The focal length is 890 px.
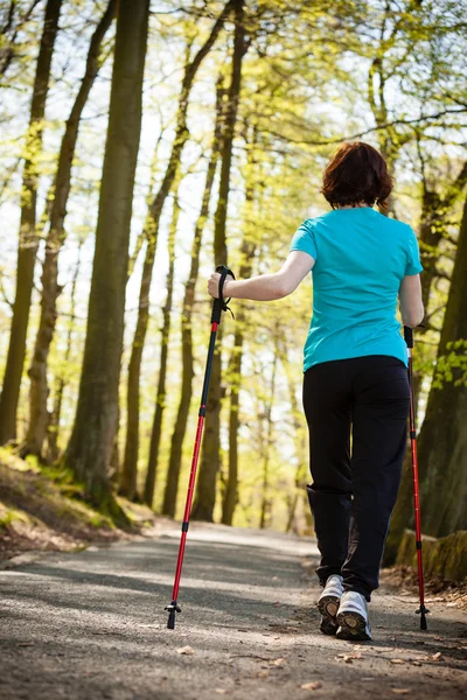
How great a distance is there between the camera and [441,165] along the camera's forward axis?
16109mm

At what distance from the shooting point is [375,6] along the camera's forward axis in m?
13.3

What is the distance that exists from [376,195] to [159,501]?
55.0 m

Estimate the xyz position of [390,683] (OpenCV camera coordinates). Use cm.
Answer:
(55, 117, 312)

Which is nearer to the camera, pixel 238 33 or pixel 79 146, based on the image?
pixel 238 33

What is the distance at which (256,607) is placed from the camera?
5711 millimetres

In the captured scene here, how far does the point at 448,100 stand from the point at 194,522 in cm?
1355

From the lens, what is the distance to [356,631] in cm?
415

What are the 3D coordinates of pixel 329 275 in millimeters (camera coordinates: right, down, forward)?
(475, -366, 4406)

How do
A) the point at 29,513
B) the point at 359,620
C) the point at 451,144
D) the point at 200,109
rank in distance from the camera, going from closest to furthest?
1. the point at 359,620
2. the point at 29,513
3. the point at 451,144
4. the point at 200,109

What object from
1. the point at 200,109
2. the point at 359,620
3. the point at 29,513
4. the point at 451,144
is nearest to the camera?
the point at 359,620

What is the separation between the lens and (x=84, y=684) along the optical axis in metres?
2.85

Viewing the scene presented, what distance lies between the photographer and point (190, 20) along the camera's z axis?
19516mm

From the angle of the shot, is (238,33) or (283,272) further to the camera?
(238,33)

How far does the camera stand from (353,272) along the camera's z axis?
4375 mm

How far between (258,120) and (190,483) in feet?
52.9

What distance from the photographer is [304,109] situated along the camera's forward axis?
22.1 metres

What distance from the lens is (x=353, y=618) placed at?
13.6ft

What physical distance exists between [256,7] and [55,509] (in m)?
8.87

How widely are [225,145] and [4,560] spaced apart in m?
15.3

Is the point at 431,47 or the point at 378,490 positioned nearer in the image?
the point at 378,490

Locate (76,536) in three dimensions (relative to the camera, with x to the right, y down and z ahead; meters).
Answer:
(-2.01, 2.38, 11.42)

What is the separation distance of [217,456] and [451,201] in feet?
34.1
